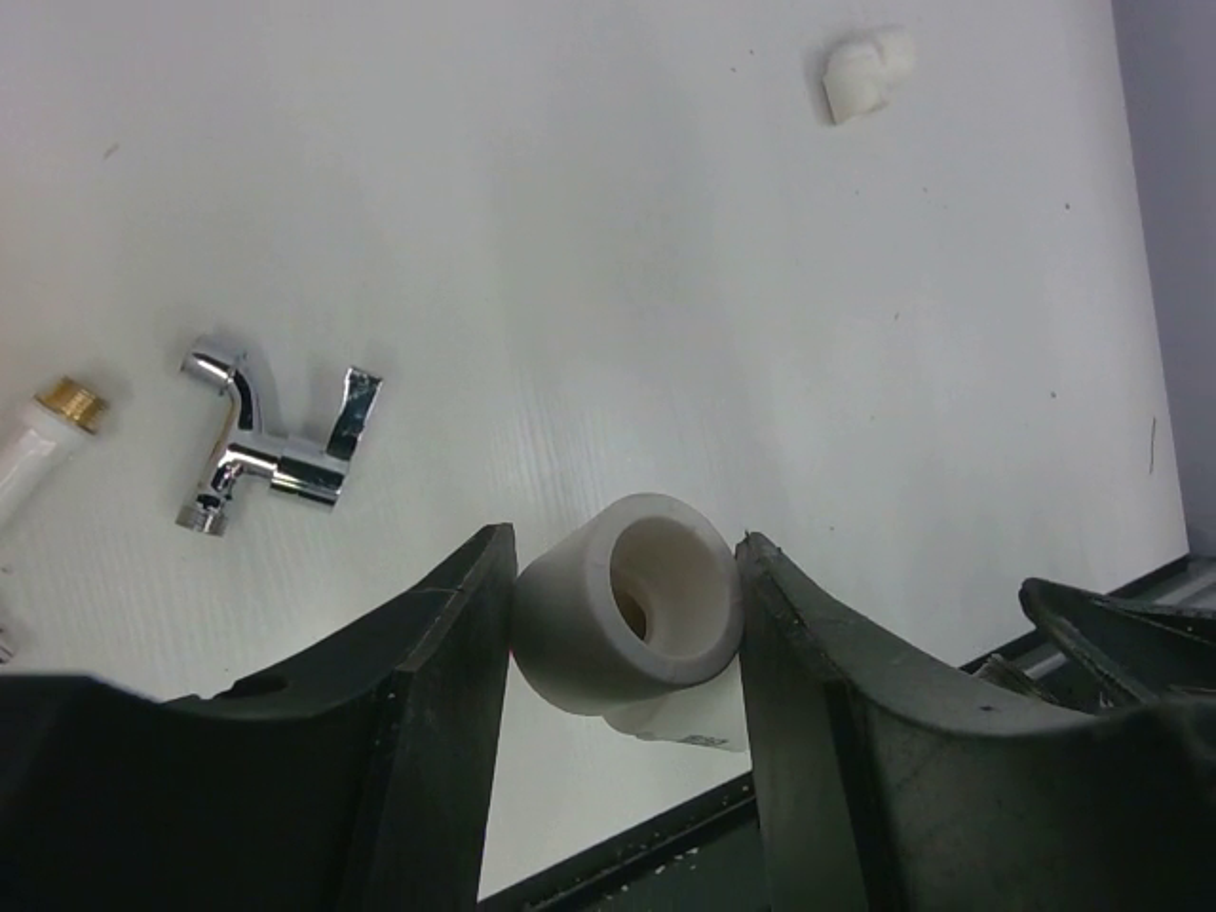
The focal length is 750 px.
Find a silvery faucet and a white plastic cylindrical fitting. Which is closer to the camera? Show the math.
Silvery faucet: pixel (306, 470), depth ≈ 32.0 cm
White plastic cylindrical fitting: pixel (627, 641), depth ≈ 11.7 cm
Depths: 11.7 < 32.0
Closer to the camera: white plastic cylindrical fitting
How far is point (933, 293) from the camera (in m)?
0.518
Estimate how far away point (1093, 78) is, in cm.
60.0
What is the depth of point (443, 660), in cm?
9.1
